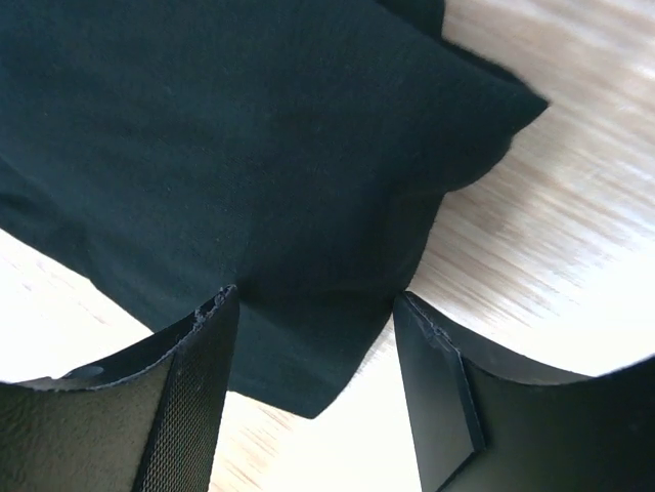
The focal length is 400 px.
sensor-to-spot at (x=503, y=333) distance (m) ... 0.147
the spot at (x=609, y=130) to the spot at (x=503, y=333) straight line (m) ... 0.075
the spot at (x=487, y=362) distance from the spot at (x=158, y=287) (m) ... 0.149
camera depth of the spot at (x=158, y=287) (m) ... 0.182
